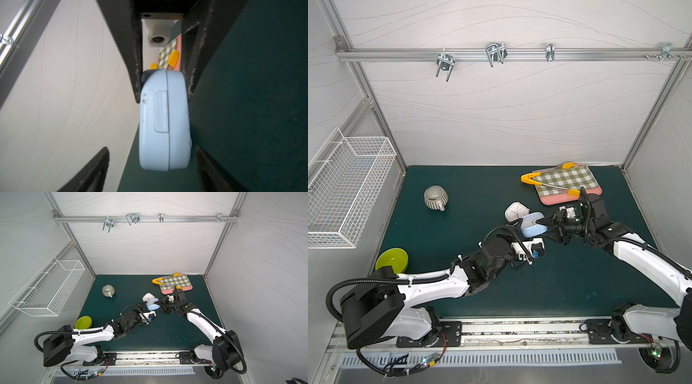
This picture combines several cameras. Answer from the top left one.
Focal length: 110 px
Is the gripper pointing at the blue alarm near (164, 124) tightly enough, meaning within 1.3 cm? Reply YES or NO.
NO

